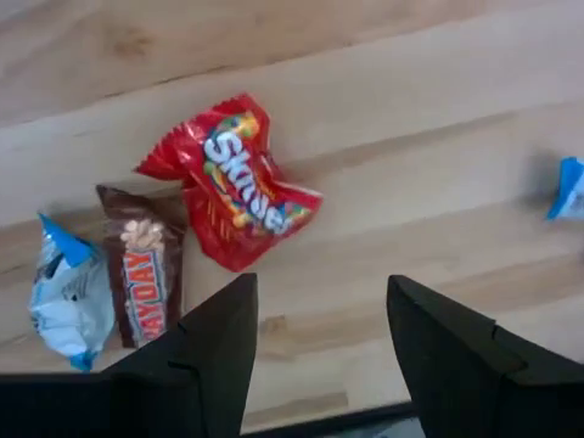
Does reaching the red crinkly packet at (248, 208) mean moving the hand left or right?
Answer:
left
